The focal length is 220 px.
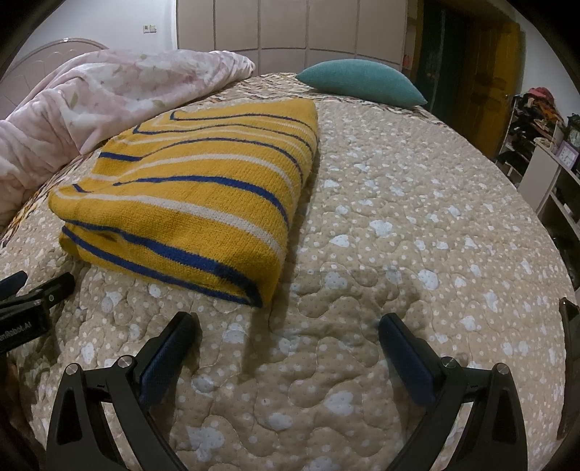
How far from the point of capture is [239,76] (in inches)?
33.22

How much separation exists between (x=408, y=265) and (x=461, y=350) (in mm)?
66

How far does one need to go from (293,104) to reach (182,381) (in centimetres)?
28.1

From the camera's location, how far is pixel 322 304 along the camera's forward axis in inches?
4.39

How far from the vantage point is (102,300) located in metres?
0.11

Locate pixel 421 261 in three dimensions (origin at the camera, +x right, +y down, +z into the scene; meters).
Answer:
(0.092, 0.008, 0.131)

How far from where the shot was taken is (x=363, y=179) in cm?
19.1

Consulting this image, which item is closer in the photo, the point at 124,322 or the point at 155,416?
the point at 155,416

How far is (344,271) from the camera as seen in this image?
125 millimetres

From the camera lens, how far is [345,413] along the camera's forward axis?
0.246ft

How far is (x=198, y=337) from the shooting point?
99 mm

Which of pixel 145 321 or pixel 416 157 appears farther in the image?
pixel 416 157

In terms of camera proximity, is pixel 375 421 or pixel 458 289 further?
pixel 458 289

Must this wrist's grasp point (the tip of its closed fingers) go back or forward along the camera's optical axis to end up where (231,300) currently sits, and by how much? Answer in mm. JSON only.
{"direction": "back", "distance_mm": 20}

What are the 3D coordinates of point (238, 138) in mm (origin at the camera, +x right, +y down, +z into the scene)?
(-31, -72, 129)

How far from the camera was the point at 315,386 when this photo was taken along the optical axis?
8.4 cm

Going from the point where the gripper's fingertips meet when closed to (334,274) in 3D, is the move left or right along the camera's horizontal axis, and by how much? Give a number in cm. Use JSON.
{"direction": "right", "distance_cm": 2.6}

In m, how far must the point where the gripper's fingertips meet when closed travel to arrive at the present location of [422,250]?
0.10

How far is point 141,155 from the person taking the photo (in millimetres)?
144

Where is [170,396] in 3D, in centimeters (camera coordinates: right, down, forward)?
(-5.4, 6.9, 7.7)

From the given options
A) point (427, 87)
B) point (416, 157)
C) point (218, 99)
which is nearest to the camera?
point (416, 157)

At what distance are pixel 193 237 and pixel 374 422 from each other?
114mm

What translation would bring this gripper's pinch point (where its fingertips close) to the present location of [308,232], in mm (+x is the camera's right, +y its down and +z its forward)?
(14, -48, 16)

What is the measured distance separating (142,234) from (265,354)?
0.265ft

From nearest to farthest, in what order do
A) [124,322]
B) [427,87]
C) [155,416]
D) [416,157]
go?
1. [155,416]
2. [124,322]
3. [416,157]
4. [427,87]

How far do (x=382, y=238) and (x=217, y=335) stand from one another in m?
0.12

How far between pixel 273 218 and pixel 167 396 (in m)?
0.10
